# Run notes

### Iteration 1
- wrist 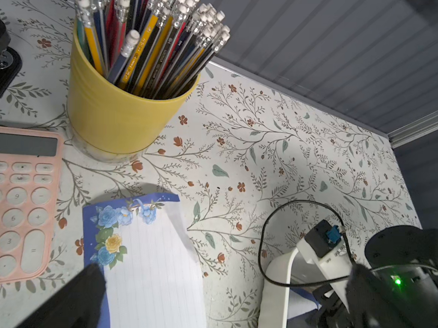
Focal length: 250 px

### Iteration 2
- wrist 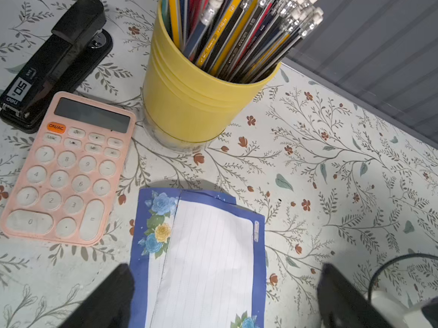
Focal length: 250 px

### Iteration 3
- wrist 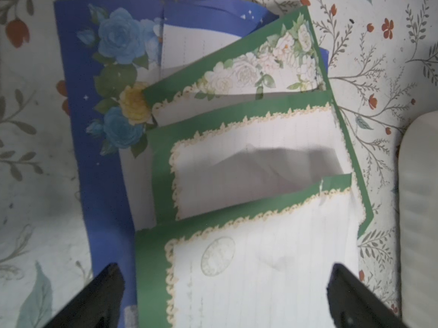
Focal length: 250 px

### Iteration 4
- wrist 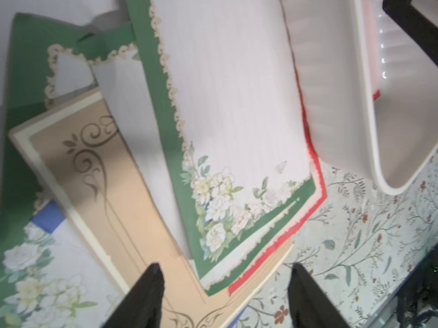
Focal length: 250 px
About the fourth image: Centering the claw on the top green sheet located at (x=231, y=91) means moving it 0.004 metres right and 0.040 metres up.
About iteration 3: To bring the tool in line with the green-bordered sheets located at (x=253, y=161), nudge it right.
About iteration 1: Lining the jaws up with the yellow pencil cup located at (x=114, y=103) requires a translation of 0.090 metres left and 0.014 metres up.
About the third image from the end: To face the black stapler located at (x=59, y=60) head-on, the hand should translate 0.168 metres left and 0.034 metres up.
